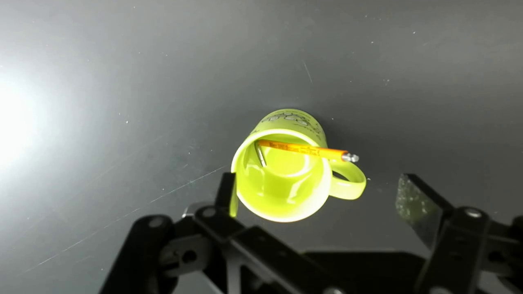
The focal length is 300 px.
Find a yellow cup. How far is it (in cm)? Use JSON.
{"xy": [282, 196], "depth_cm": 30.4}
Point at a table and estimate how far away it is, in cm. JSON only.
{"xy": [102, 102], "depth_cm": 36.6}
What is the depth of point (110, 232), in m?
0.43
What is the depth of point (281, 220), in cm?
26.6
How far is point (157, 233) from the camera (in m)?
0.10
